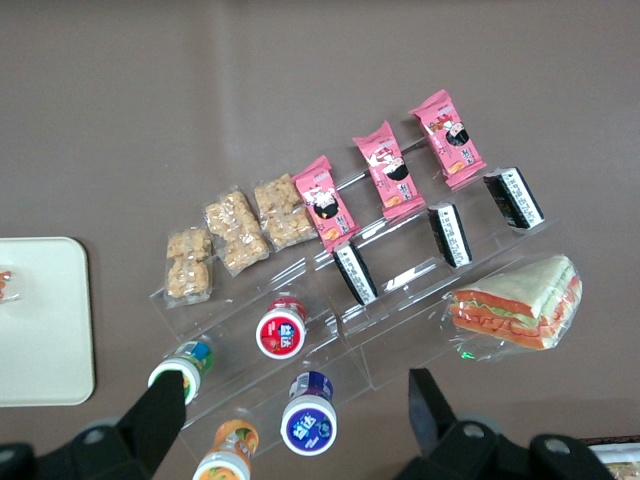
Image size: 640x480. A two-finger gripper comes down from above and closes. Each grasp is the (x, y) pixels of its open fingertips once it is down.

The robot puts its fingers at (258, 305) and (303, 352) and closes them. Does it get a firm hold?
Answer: Yes

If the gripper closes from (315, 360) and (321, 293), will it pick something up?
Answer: No

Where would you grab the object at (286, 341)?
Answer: [[254, 315], [312, 338]]

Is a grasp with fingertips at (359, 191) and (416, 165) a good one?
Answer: Yes

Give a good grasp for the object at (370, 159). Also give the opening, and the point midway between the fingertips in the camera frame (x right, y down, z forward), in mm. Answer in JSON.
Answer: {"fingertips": [[365, 186], [408, 165]], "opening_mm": 69, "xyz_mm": [89, -92, 551]}

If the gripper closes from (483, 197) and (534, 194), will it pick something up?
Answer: Yes

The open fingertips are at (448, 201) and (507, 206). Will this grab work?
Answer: No

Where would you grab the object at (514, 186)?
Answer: [[483, 199], [541, 204]]

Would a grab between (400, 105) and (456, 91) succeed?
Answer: No

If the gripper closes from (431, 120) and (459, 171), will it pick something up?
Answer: No

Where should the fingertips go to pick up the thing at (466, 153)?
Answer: [[418, 155], [472, 136]]

